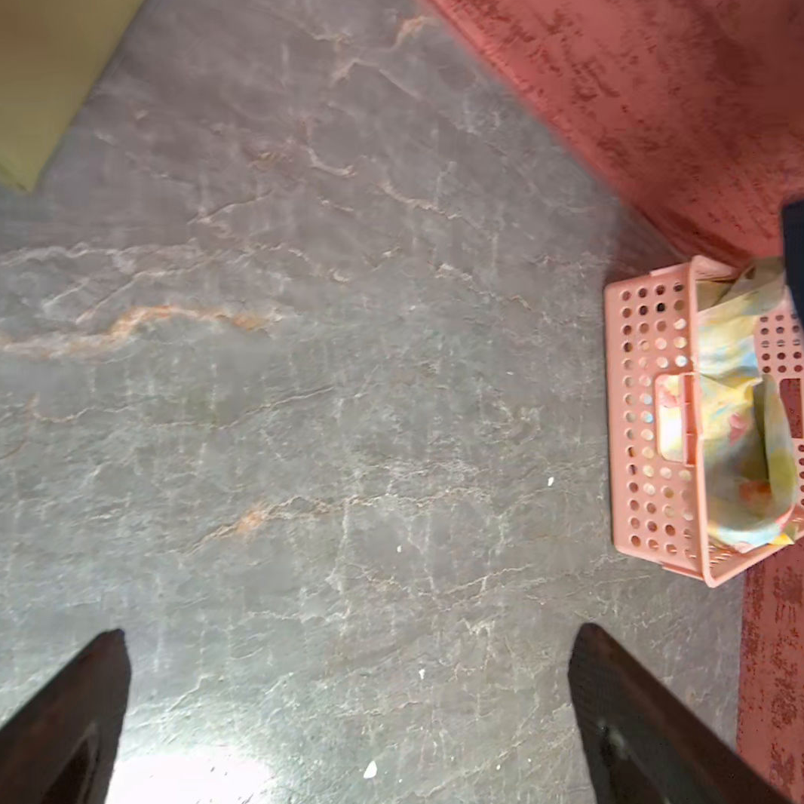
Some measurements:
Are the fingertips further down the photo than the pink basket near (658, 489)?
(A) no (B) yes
B
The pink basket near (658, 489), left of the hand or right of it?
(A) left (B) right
B
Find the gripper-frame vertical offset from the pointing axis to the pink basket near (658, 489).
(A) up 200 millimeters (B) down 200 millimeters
B
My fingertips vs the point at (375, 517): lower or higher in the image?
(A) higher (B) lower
B
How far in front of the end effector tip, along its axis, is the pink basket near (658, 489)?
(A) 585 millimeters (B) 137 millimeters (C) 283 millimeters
C
